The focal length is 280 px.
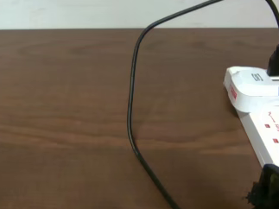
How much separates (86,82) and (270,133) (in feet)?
0.84

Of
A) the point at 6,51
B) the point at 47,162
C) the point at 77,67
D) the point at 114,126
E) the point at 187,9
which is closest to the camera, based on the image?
the point at 47,162

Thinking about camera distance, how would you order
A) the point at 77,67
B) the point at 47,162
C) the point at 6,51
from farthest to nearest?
the point at 6,51 → the point at 77,67 → the point at 47,162

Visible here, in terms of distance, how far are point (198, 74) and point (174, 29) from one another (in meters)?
0.19

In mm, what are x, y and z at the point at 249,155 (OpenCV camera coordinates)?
(117, 54, 315)

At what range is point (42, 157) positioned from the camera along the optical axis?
305 millimetres

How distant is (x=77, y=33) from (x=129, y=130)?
12.89 inches

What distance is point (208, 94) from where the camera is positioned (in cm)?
40.3

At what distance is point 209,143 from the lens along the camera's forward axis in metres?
0.33

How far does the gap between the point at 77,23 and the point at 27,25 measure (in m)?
0.11

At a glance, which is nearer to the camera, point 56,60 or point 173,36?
point 56,60

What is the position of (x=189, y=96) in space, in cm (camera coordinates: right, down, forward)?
(6.8, -1.2, 39.9)

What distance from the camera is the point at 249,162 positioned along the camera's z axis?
30.6cm

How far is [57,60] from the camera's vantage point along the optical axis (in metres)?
0.48

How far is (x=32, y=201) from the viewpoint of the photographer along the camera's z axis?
0.856ft

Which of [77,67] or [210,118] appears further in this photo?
[77,67]

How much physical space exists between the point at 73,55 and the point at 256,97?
0.31 m

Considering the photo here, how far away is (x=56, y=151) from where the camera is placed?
31.3 cm

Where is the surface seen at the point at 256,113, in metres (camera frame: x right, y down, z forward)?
(0.133, 0.010, 0.336)

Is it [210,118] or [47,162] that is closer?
[47,162]

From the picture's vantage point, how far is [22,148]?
31.5 cm

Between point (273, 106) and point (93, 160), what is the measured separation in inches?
8.32

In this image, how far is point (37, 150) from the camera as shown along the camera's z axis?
313mm
